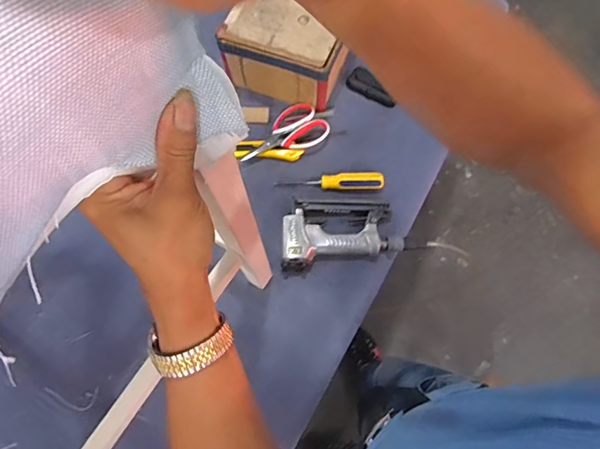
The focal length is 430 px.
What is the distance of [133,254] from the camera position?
0.860 ft

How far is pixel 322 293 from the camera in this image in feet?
2.505

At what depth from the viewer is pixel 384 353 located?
1425 mm

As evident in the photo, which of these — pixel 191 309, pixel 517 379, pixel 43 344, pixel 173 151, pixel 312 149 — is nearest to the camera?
pixel 173 151

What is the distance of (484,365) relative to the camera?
140.7cm

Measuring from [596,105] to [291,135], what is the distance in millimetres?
593

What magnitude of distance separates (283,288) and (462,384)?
319 millimetres

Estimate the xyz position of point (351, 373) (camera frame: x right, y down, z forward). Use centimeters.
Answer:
(16.3, 47.6, 137.7)

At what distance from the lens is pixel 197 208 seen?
264mm

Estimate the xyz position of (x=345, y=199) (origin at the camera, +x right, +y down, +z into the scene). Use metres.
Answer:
(0.082, -0.045, 0.785)

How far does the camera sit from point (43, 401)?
686 mm

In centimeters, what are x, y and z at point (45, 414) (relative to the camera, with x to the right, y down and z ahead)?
(-40.6, 30.3, 68.7)

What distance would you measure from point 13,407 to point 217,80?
0.669 metres

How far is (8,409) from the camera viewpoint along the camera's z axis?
65.5 cm

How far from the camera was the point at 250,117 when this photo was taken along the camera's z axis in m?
0.850

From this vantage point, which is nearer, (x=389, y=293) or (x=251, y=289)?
(x=251, y=289)

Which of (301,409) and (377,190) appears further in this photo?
(377,190)

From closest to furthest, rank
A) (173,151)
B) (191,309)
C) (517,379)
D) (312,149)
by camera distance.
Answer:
(173,151), (191,309), (312,149), (517,379)

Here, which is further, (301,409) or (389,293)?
(389,293)

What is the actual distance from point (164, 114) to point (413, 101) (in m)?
0.153

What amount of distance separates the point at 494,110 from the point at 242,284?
55.0cm

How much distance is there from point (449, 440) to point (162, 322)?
0.280m

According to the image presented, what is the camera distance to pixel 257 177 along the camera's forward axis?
82.7 centimetres
